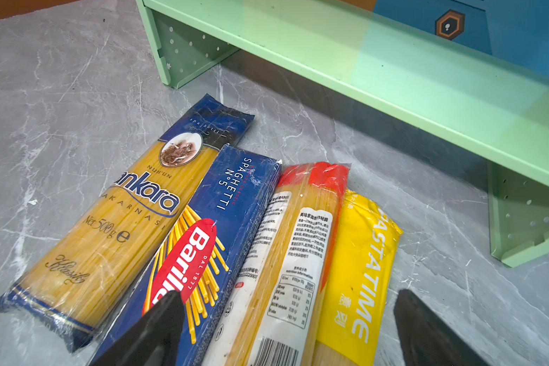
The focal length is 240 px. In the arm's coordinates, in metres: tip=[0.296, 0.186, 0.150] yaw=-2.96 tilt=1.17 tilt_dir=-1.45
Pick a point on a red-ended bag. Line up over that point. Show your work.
Red-ended bag: pixel (292, 254)
Going straight down, the gripper lands at: (273, 333)
Error right in the image ~ 0.014 m
Error up in the image ~ 0.053 m
Image right, in the arm's axes = (cos(yaw), sin(yaw)) = (cos(-2.96), sin(-2.96)) = (-0.984, -0.181)
Image up, in the arm's axes = (-sin(yaw), cos(yaw)) = (0.181, -0.984)
Move = error right * image right + error up * image up = 0.014 * (-0.984, -0.181) + 0.053 * (0.181, -0.984) = (-0.004, -0.055) m
Target = tip + move = (0.296, 0.186) + (-0.004, -0.055) = (0.292, 0.131) m
Length of the move = sqrt((-0.004)**2 + (-0.055)**2) = 0.055 m
Lined up before the move (within 0.02 m)? 0.055 >= 0.02, so no
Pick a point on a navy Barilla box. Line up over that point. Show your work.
Navy Barilla box: pixel (219, 225)
Going straight down, the gripper lands at: (273, 333)
Error right in the image ~ -0.052 m
Error up in the image ~ 0.078 m
Image right, in the arm's axes = (cos(yaw), sin(yaw)) = (cos(-2.96), sin(-2.96)) = (-0.984, -0.181)
Image up, in the arm's axes = (-sin(yaw), cos(yaw)) = (0.181, -0.984)
Move = error right * image right + error up * image up = -0.052 * (-0.984, -0.181) + 0.078 * (0.181, -0.984) = (0.065, -0.067) m
Target = tip + move = (0.296, 0.186) + (0.065, -0.067) = (0.361, 0.119) m
Length of the move = sqrt(0.065**2 + (-0.067)**2) = 0.093 m
Lined up before the move (within 0.02 m)? 0.093 >= 0.02, so no
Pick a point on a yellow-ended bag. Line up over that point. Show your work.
Yellow-ended bag: pixel (361, 262)
Going straight down, the gripper lands at: (273, 333)
Error right in the image ~ 0.080 m
Error up in the image ~ 0.053 m
Image right, in the arm's axes = (cos(yaw), sin(yaw)) = (cos(-2.96), sin(-2.96)) = (-0.984, -0.181)
Image up, in the arm's axes = (-sin(yaw), cos(yaw)) = (0.181, -0.984)
Move = error right * image right + error up * image up = 0.080 * (-0.984, -0.181) + 0.053 * (0.181, -0.984) = (-0.069, -0.067) m
Target = tip + move = (0.296, 0.186) + (-0.069, -0.067) = (0.227, 0.119) m
Length of the move = sqrt((-0.069)**2 + (-0.067)**2) = 0.096 m
Lined up before the move (within 0.02 m)? 0.096 >= 0.02, so no
